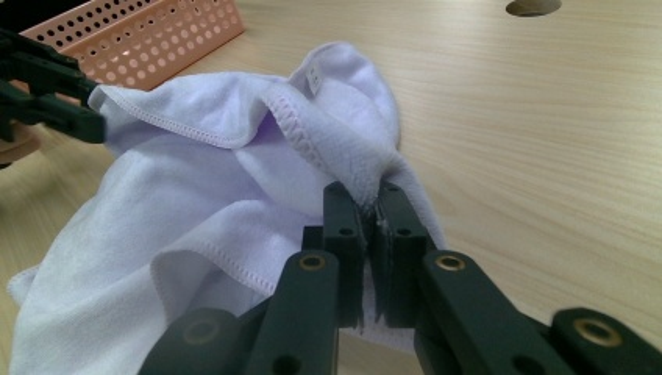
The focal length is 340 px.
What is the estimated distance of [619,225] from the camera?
0.17 m

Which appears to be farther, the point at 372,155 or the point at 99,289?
the point at 99,289

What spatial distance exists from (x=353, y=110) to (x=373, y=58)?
5.74 inches

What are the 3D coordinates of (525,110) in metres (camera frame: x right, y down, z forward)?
(0.141, -0.056, 0.243)

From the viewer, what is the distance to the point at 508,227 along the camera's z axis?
18.4 cm

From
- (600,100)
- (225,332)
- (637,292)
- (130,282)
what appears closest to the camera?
(225,332)

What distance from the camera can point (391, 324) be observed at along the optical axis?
83 millimetres

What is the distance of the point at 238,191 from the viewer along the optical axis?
7.45 inches

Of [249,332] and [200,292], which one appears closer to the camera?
[249,332]

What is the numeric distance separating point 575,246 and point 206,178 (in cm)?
19.8

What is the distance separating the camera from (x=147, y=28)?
1.319 ft

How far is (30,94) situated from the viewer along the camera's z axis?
0.774 ft

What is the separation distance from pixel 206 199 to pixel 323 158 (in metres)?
0.10

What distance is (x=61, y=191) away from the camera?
12.55 inches

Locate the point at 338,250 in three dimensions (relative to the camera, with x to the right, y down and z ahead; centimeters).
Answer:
(0.2, 1.5, 7.9)

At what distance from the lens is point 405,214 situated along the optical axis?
88mm

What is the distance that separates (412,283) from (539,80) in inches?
10.03

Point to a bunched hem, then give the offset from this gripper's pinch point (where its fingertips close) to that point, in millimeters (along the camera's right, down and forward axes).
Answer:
(373, 183), offset (5, -10, -1)
